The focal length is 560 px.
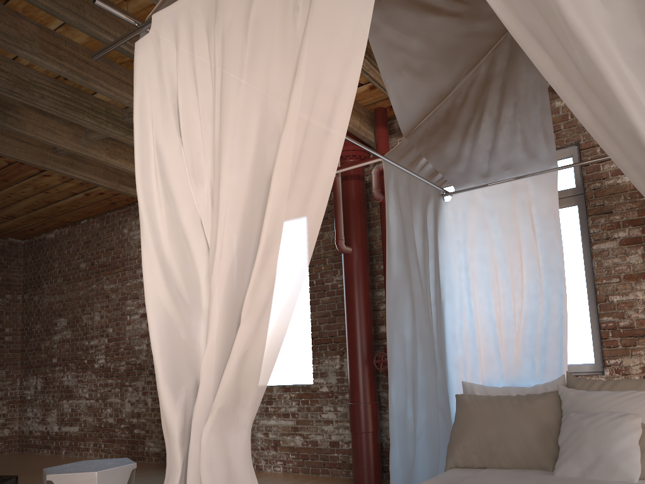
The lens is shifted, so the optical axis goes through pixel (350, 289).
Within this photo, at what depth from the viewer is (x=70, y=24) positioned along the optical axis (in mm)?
3444

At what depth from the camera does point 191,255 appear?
1.52 metres

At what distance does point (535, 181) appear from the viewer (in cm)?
320

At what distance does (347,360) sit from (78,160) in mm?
3577

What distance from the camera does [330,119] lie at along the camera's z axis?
1275mm

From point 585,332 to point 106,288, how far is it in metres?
6.20

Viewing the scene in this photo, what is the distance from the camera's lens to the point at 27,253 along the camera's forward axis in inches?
354

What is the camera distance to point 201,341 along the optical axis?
1479 mm

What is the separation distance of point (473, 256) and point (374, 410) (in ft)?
6.67

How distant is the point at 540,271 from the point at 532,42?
224cm

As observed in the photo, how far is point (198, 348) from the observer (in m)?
1.48

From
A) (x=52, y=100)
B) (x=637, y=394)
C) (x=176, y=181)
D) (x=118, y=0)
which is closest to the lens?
(x=176, y=181)

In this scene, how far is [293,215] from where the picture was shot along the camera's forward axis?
1293 millimetres

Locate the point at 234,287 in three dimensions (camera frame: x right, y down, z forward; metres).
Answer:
(-0.28, -0.01, 1.36)

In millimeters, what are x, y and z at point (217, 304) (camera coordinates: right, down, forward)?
(-322, 36, 1352)

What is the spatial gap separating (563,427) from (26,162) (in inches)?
212

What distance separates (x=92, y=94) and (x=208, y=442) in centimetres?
437

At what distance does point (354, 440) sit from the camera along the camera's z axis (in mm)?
4875

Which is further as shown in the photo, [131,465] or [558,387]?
[131,465]

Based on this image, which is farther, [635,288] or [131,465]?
[635,288]

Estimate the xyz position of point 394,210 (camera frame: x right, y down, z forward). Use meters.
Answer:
(0.23, -0.42, 2.92)

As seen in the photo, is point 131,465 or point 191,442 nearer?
point 191,442

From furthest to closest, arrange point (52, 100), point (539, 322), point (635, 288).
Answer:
point (52, 100) → point (635, 288) → point (539, 322)
